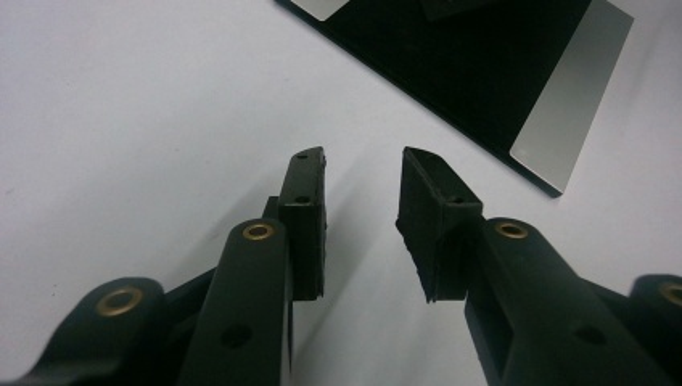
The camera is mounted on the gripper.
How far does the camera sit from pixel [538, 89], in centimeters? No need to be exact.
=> 18cm
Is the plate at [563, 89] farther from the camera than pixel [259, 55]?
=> yep
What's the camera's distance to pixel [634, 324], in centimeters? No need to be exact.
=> 6cm
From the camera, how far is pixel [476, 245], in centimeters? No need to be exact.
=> 7cm
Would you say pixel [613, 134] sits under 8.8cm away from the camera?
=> nope
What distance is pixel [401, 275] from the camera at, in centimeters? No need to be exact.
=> 12cm
